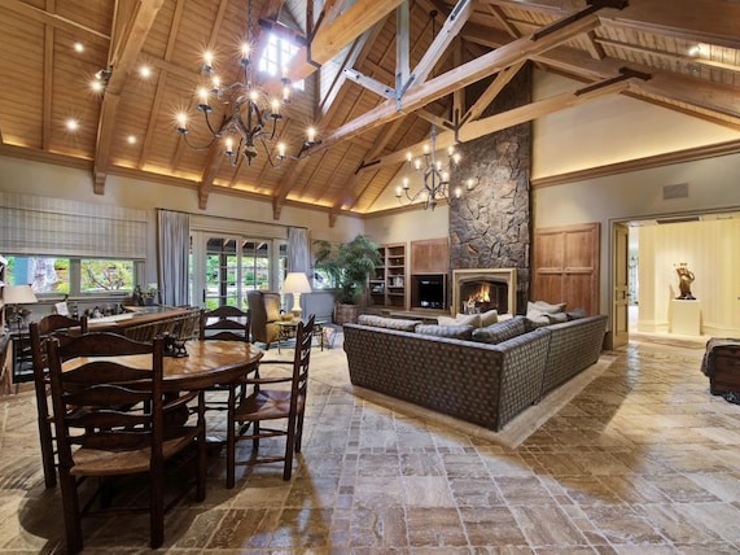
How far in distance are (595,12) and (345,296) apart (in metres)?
7.27

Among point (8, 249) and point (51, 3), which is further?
point (8, 249)

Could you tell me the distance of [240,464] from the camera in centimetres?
225

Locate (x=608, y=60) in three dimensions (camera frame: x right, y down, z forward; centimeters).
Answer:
(344, -313, 481)

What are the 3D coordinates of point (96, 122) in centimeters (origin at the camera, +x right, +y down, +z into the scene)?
(-450, -255, 589)

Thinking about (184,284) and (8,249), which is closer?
(8,249)

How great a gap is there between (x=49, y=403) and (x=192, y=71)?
5070mm

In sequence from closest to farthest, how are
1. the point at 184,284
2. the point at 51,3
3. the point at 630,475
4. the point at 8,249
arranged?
the point at 630,475
the point at 51,3
the point at 8,249
the point at 184,284

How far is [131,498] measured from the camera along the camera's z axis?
208 cm

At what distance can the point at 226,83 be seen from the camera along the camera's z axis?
605 centimetres

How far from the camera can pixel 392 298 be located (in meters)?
9.81

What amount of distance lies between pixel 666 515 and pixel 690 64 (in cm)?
487

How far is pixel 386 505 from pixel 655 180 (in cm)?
653

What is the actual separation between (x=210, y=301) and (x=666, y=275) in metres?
10.6

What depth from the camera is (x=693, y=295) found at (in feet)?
24.5

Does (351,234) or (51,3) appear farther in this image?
(351,234)

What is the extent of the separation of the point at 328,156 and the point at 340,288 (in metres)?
3.34

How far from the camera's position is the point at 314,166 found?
8437 millimetres

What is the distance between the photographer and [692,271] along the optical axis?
757cm

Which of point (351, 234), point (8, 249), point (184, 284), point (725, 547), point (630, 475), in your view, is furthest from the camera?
point (351, 234)

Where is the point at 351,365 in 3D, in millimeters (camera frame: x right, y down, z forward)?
(-205, 1022, 4024)

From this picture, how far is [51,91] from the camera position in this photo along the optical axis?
5.27 meters

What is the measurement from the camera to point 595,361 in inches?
195
